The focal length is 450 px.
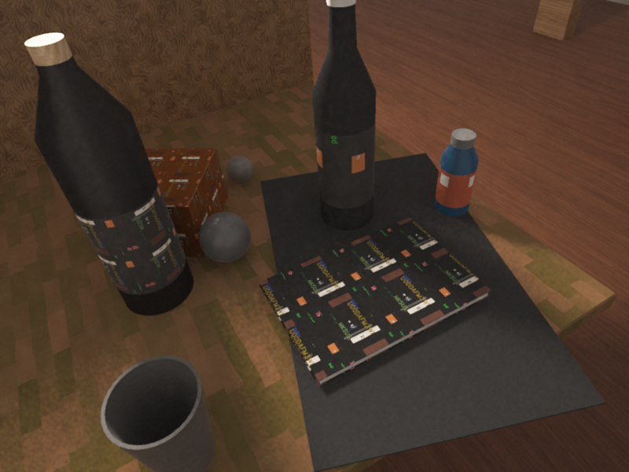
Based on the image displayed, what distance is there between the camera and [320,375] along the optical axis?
0.46 metres

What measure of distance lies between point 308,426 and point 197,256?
0.938ft

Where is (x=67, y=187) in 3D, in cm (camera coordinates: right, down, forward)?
(-23.2, -4.5, 42.1)

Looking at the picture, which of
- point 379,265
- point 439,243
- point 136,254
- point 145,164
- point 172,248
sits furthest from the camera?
point 439,243

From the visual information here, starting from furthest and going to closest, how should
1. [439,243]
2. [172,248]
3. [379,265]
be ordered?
[439,243] > [379,265] > [172,248]

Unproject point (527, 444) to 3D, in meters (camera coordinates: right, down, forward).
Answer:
(0.495, 0.484, 1.046)

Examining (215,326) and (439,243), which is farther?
(439,243)

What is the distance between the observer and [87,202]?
42.8cm

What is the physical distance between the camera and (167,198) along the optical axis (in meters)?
0.57

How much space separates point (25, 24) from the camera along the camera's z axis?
69.7 cm

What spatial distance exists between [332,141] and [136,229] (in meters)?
0.24

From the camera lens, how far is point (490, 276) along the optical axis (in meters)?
0.55

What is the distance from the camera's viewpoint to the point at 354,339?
1.591ft

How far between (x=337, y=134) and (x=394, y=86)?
209.8cm

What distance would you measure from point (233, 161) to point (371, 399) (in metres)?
0.43

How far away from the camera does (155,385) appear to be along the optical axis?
0.40 meters

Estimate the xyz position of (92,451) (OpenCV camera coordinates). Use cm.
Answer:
(-21.2, 20.6, 43.0)

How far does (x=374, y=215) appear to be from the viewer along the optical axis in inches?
25.56

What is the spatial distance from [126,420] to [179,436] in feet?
0.23

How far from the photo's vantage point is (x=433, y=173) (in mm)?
715

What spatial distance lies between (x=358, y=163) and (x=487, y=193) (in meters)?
1.33

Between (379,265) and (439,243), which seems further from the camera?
(439,243)

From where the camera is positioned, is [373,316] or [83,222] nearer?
[83,222]
